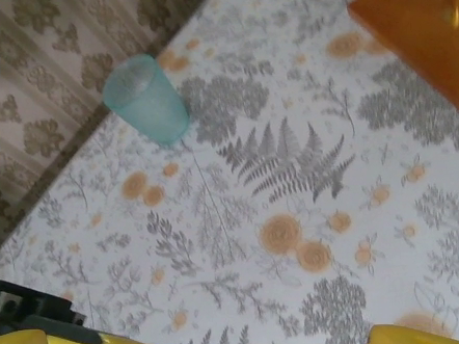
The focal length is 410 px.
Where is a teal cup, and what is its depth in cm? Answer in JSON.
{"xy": [147, 100], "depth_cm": 45.4}
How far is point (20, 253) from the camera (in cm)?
57.9
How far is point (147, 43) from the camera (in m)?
0.710
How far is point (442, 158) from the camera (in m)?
0.353
